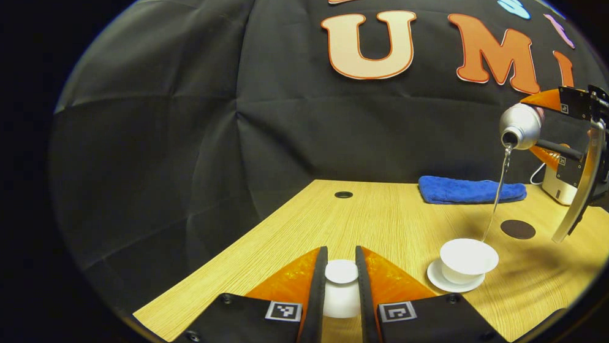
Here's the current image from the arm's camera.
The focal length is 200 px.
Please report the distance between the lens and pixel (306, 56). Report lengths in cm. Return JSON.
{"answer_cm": 57.2}
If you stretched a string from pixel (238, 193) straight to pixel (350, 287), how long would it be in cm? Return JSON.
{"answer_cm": 62.3}
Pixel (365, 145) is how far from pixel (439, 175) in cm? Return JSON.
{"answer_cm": 28.5}
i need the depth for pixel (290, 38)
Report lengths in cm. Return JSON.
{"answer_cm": 56.0}
